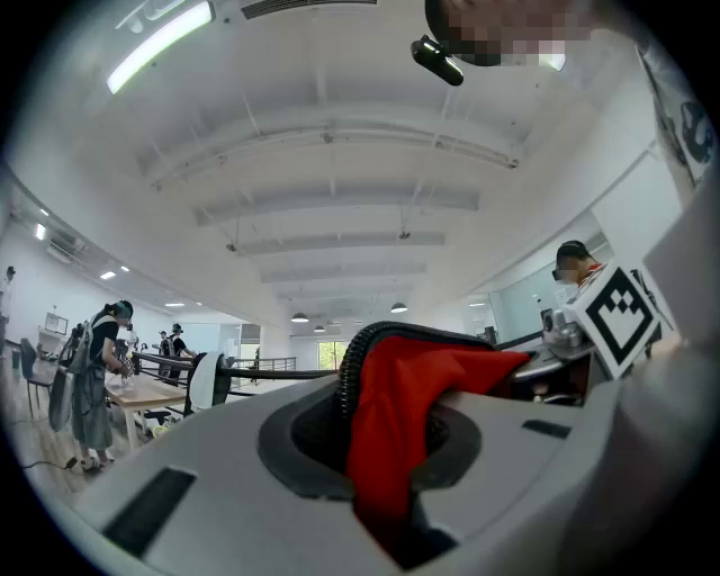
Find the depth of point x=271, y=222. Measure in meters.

3.259 meters

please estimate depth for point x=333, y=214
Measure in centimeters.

328.2 centimeters

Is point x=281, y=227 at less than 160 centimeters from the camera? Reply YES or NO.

NO

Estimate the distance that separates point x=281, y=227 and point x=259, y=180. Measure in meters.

1.315 meters

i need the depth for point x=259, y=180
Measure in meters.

2.243 meters

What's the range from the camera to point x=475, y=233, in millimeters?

3228 millimeters

